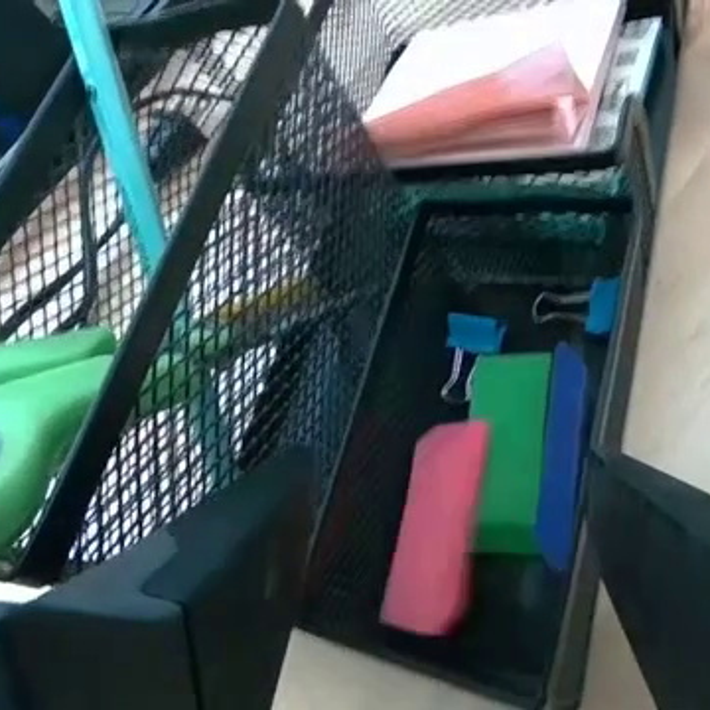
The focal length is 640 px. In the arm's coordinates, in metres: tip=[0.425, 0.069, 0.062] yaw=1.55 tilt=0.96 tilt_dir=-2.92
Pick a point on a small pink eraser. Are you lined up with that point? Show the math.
Small pink eraser: at (430, 572)
Where the gripper would land if lowered vertically: (498, 541)
Error right in the picture ≈ -0.016 m
Error up in the picture ≈ -0.005 m
Picture right, in the arm's axes = (cos(yaw), sin(yaw)) = (cos(1.55), sin(1.55)) = (0.021, 1.000)
Picture up, in the arm's axes = (-sin(yaw), cos(yaw)) = (-1.000, 0.021)
Move = error right × picture right + error up × picture up = -0.016 × (0.021, 1.000) + (-0.005) × (-1.000, 0.021) = (0.005, -0.016) m
Goal = tip + move = (0.425, 0.069) + (0.005, -0.016) = (0.430, 0.053) m
Distance to move = √(0.005² + (-0.016)²) = 0.017 m
Lined up (within 0.02 m)? 0.017 < 0.02, so yes
